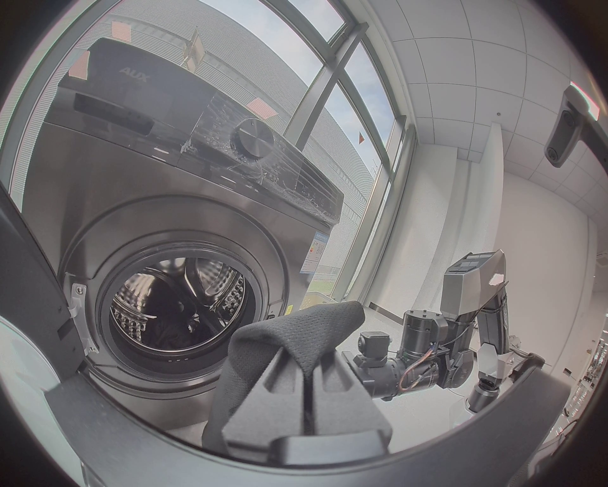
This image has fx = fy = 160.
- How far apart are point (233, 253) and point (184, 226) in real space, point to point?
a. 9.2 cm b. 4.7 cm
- a.
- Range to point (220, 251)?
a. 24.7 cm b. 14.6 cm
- a.
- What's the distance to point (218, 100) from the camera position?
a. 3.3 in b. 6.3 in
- b.
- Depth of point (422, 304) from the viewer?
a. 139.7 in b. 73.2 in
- b.
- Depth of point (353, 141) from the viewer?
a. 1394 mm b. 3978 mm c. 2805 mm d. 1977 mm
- a.
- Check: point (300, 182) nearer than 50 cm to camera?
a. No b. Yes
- b.
